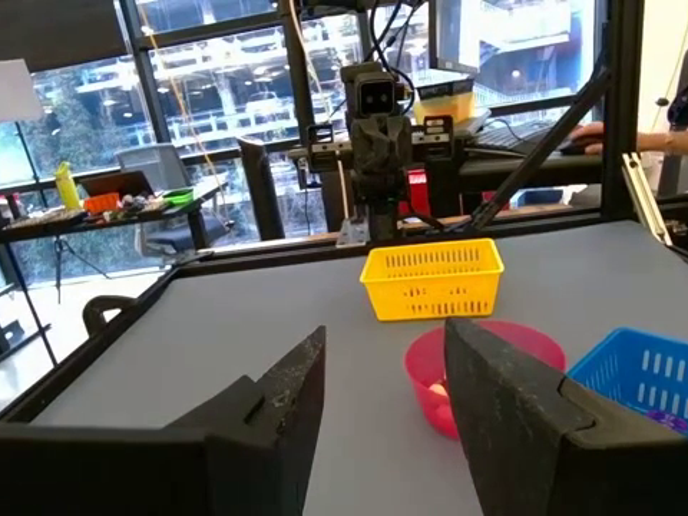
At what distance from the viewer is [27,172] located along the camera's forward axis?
3.467 meters

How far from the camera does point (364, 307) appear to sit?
23.38 inches

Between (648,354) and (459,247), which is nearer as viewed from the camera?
(648,354)

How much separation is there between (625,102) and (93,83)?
3.658 m

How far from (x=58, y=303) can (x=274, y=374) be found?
4.007 metres

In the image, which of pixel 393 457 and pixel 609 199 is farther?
pixel 609 199

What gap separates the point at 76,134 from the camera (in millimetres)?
3446

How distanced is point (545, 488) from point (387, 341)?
17.41 inches

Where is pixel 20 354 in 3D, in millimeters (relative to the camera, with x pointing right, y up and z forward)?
(-1957, -586, 2733)

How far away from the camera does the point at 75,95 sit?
337.6 centimetres

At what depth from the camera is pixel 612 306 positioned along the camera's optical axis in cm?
50.4

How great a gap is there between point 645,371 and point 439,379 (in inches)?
6.08

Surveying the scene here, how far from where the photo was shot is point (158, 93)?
3418 millimetres

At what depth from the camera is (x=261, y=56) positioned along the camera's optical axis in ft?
11.058

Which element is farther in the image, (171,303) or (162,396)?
(171,303)

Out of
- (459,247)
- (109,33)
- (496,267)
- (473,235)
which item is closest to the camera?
(496,267)

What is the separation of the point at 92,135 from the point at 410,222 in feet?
11.289

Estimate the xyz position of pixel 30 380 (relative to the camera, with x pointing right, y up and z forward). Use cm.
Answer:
(-167.6, -65.6, 241.5)

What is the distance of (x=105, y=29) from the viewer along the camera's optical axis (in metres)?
3.252

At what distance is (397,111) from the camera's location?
1.960 feet

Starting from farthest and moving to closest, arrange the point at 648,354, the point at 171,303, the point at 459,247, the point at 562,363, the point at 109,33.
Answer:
the point at 109,33, the point at 171,303, the point at 459,247, the point at 562,363, the point at 648,354

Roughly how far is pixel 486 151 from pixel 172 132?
2.979 metres

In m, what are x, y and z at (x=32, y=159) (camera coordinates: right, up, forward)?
(-2.354, 0.740, 3.426)
